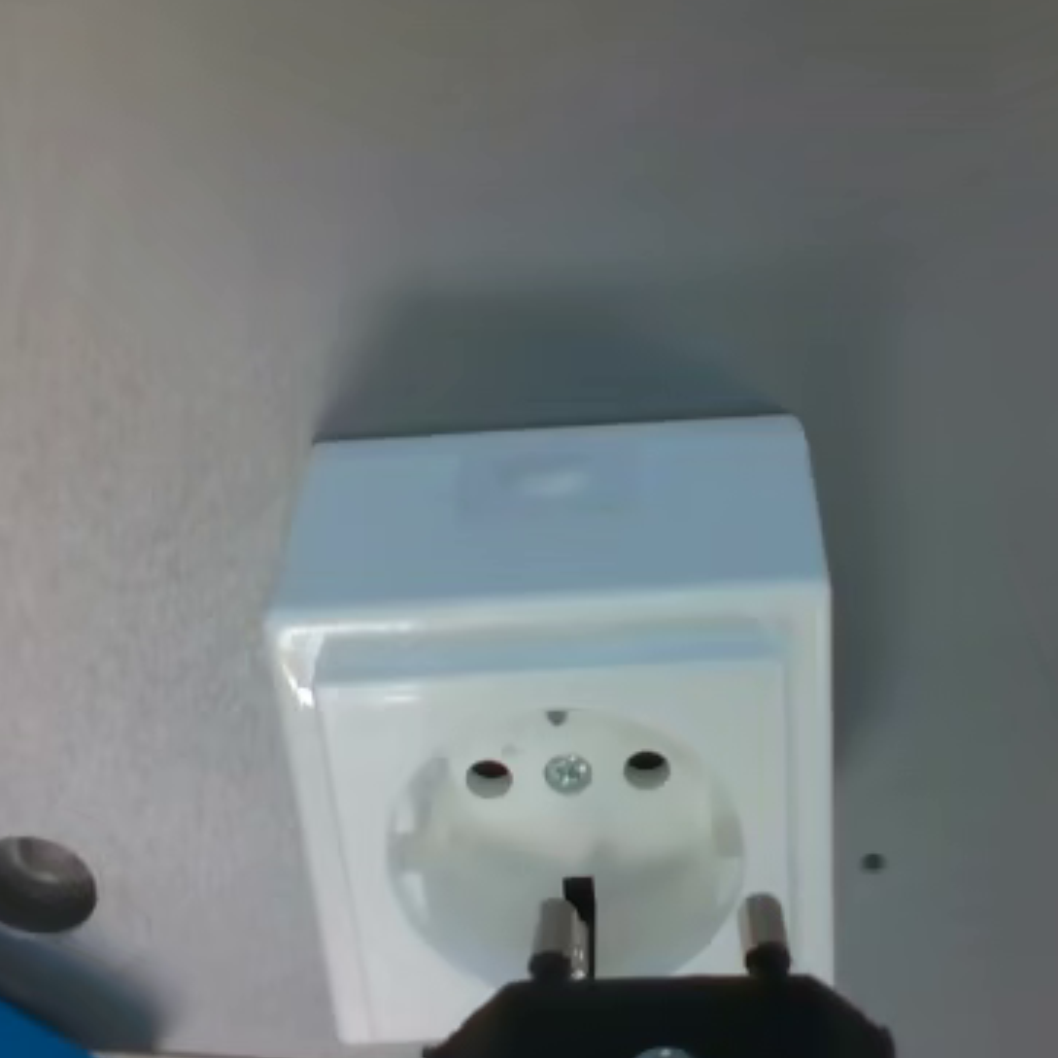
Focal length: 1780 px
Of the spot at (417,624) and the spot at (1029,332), the spot at (1029,332) is lower.
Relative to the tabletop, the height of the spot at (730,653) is 46 mm.
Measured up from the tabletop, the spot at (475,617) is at 44 mm.
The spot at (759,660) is 46 mm above the tabletop.
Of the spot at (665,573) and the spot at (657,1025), the spot at (657,1025) is higher.
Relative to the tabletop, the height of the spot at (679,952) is 45 mm.
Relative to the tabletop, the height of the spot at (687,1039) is 119 mm.
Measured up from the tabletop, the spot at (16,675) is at 0 mm.
